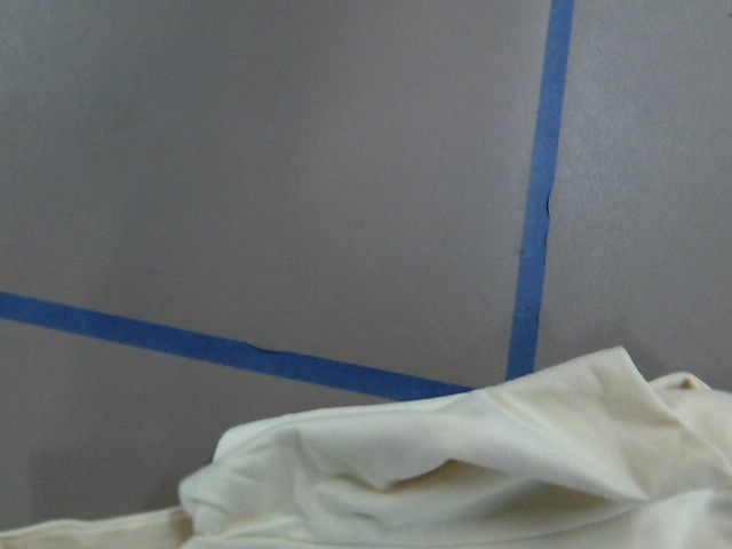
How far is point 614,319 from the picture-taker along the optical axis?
0.655 feet

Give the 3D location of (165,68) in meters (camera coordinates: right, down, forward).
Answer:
(-0.086, -0.087, 0.224)

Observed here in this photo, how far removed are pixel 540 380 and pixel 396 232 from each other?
76mm

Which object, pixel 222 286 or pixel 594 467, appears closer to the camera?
pixel 594 467

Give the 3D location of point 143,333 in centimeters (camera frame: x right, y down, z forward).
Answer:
(-8.4, 2.3, 19.9)

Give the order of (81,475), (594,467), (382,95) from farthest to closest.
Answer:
(382,95), (81,475), (594,467)

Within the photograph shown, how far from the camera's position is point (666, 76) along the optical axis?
0.733 feet

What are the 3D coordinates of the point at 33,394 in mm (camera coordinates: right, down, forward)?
(-123, 45, 194)

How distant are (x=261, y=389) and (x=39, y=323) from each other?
89 millimetres

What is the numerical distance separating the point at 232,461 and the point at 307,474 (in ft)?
0.080

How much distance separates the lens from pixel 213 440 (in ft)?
0.625

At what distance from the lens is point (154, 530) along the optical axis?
17.8cm

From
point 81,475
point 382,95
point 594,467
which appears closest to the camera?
point 594,467

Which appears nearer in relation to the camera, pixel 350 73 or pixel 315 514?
pixel 315 514

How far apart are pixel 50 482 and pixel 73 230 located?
94 millimetres

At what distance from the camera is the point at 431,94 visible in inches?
8.71

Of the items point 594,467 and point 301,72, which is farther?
point 301,72

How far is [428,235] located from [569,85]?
9.0cm

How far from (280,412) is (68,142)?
0.462 ft

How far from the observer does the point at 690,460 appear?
16.3cm

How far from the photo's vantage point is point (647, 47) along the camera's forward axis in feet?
0.743

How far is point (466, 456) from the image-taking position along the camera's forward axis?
156 mm

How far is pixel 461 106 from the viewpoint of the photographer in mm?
220
